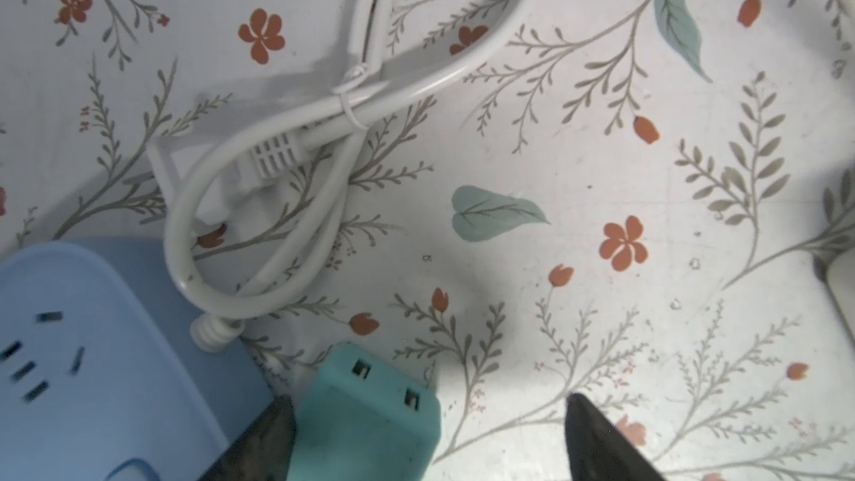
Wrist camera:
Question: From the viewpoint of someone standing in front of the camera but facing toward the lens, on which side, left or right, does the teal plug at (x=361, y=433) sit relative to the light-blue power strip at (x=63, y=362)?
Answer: left

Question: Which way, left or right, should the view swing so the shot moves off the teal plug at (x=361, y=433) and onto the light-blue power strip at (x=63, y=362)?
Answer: left

